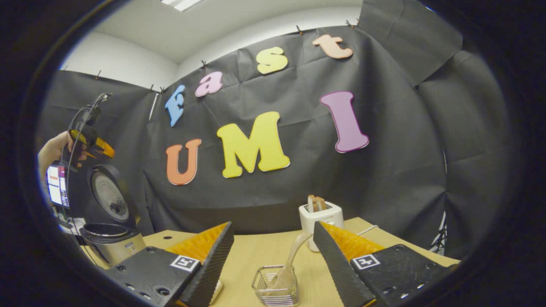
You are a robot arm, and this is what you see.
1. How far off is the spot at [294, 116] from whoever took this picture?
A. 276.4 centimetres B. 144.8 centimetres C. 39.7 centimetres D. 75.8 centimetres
D
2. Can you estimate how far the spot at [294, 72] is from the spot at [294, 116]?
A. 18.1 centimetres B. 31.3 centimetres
B
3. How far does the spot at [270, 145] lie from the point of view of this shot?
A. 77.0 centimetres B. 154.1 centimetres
A
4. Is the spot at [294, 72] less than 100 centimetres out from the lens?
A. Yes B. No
A
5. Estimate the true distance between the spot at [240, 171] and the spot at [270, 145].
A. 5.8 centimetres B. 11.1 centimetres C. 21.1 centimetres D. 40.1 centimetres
C
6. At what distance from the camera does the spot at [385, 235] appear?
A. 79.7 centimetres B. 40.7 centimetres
B
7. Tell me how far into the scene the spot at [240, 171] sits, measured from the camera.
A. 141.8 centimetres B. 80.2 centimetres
B
